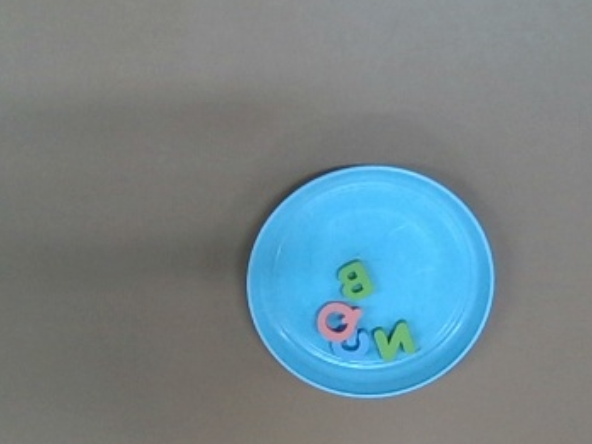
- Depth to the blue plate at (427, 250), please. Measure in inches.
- 20.9 inches
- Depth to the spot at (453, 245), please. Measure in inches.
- 20.7 inches
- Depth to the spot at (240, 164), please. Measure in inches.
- 20.7 inches
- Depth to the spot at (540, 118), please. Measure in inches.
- 19.8 inches
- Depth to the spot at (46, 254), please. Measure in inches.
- 21.8 inches
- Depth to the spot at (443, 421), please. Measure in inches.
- 22.7 inches
